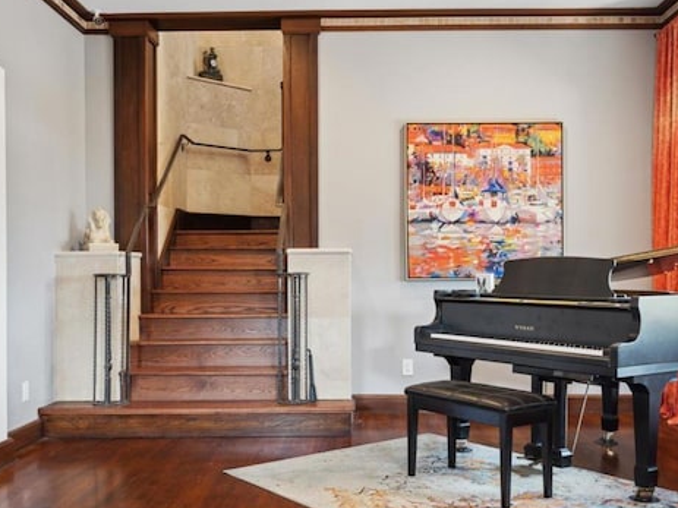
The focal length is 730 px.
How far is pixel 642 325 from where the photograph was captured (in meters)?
3.16

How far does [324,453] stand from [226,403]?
95 centimetres

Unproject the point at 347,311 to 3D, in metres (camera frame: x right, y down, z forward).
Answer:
(0.06, 0.39, 4.96)

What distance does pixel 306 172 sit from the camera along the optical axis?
18.0ft

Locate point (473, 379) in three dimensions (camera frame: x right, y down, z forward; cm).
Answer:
(102, 95, 546)

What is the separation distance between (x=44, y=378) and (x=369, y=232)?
8.18 feet

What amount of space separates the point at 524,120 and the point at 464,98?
0.48 m

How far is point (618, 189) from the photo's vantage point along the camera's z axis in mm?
5450

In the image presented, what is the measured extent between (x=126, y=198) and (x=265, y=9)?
1752 millimetres

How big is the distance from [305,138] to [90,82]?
1.69 m

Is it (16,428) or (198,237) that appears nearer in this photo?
(16,428)

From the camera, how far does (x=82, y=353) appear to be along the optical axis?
16.3 feet

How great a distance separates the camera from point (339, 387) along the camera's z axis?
16.2 ft

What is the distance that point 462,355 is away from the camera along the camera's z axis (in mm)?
3894

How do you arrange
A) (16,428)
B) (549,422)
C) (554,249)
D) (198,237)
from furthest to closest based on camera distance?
(198,237), (554,249), (16,428), (549,422)

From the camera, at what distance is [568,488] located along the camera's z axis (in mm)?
3450

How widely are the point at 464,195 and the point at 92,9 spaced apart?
3.04m

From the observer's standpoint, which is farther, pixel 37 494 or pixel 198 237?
pixel 198 237

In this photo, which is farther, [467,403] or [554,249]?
[554,249]

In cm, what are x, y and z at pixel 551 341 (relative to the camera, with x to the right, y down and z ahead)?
(103, 43, 350)

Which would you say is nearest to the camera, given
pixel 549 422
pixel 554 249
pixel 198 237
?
pixel 549 422

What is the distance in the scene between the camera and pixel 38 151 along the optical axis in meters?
4.76

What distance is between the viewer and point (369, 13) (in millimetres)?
5426
